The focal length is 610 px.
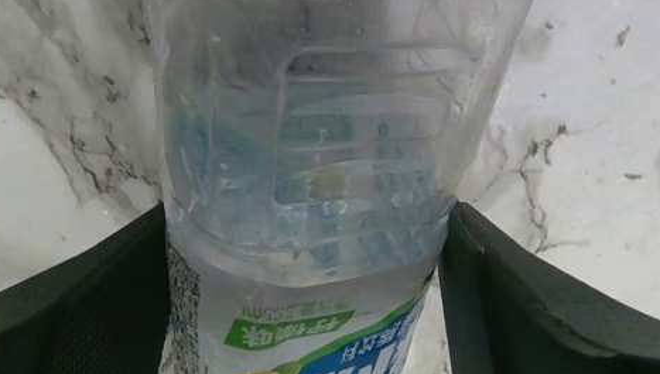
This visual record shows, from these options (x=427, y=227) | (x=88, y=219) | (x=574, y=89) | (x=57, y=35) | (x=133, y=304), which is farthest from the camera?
(x=88, y=219)

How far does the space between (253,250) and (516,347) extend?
5.3 centimetres

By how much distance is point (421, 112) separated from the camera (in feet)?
0.393

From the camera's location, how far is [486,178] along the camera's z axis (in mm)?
197

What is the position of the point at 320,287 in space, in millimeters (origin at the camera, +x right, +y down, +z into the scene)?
(-2, 20, 127)

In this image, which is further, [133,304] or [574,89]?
[574,89]

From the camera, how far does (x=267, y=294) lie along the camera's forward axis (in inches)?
4.89

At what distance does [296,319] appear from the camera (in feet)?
0.427

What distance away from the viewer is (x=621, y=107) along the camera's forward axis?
0.182 meters

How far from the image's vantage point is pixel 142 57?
16.0 centimetres

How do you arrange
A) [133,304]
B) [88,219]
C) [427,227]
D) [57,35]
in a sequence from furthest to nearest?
1. [88,219]
2. [57,35]
3. [427,227]
4. [133,304]

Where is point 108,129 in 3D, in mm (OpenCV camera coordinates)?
(-63, -17, 175)

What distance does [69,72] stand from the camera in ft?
0.531

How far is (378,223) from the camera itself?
12.6 cm

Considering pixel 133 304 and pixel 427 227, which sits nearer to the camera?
pixel 133 304

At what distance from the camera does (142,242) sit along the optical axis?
0.116 m

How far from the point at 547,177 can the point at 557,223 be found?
0.078 feet

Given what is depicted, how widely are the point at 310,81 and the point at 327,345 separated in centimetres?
6.1

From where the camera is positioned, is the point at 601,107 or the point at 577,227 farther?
the point at 577,227

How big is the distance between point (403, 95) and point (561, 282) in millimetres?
45

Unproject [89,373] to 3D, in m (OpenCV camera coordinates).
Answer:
(-0.034, 0.027, 0.090)

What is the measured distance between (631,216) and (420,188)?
12.3cm

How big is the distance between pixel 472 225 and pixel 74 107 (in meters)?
0.114
